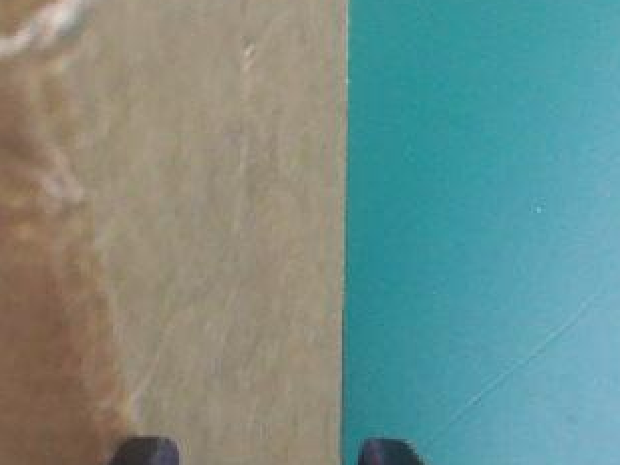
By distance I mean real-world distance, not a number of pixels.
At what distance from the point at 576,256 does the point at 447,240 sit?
38 mm

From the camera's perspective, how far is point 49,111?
9.1cm

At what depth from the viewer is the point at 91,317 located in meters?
0.106

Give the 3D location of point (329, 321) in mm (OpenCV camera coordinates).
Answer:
(4, 21, 236)

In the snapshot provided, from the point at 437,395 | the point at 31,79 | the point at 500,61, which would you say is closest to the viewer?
the point at 31,79

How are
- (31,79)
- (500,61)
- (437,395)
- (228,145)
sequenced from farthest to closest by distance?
1. (500,61)
2. (437,395)
3. (228,145)
4. (31,79)

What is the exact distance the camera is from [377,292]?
0.305 meters

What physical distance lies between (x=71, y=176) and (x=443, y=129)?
251 mm

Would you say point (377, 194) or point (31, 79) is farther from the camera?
point (377, 194)

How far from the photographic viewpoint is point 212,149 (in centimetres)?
13.5

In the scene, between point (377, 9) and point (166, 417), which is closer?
point (166, 417)

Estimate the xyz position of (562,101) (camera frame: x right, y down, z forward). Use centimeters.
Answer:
(8.3, -4.3, 33.5)

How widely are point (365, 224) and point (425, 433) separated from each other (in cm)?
7.4

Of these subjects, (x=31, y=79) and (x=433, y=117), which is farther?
(x=433, y=117)

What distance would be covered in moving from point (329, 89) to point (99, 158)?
0.321 feet

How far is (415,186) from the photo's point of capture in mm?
325

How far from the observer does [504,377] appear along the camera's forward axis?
28.4 centimetres

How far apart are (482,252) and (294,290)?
12.4 centimetres

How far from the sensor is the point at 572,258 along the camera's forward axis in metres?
0.302

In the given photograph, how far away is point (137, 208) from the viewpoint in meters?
0.114

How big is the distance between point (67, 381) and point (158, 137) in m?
0.030

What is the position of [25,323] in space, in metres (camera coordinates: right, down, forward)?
(-0.031, 0.010, 0.106)

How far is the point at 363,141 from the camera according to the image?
339 mm
